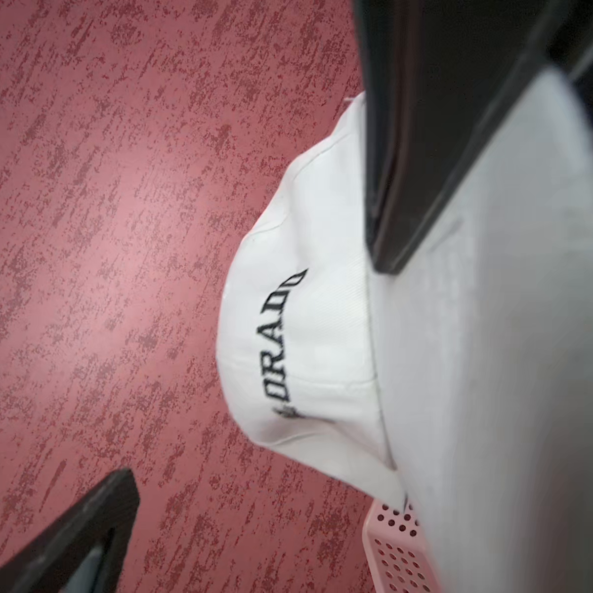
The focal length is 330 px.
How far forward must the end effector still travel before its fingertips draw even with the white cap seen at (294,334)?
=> 1.7 in or so.
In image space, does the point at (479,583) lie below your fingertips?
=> Yes.
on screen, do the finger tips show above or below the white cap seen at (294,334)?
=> The finger tips appear below the white cap seen at (294,334) in the image.
